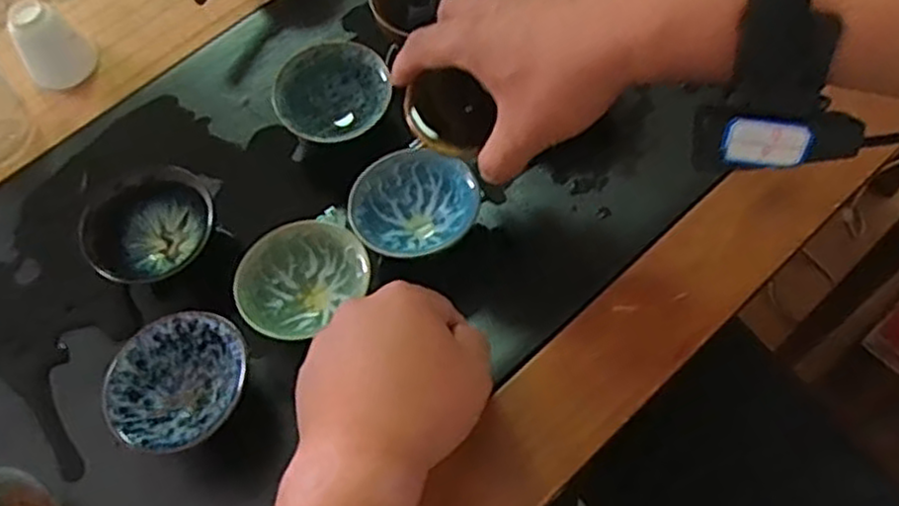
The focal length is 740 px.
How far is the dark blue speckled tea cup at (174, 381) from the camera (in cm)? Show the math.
Edge pixels: (103, 383), (244, 383)
Actual size ≈ 8.6 cm
Size in the image = 244 − 103 = 141 px
Depth = focal length × actual size / size in the image = 740 × 8.6 / 141 = 45.1 cm
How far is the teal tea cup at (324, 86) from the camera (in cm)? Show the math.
Edge pixels: (271, 92), (392, 92)
Actual size ≈ 8.8 cm
Size in the image = 392 − 271 = 121 px
Depth = focal length × actual size / size in the image = 740 × 8.8 / 121 = 53.8 cm
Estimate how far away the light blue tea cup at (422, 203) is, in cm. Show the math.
Edge pixels: (347, 203), (481, 203)
Actual size ≈ 8.9 cm
Size in the image = 481 − 347 = 134 px
Depth = focal length × actual size / size in the image = 740 × 8.9 / 134 = 49.1 cm
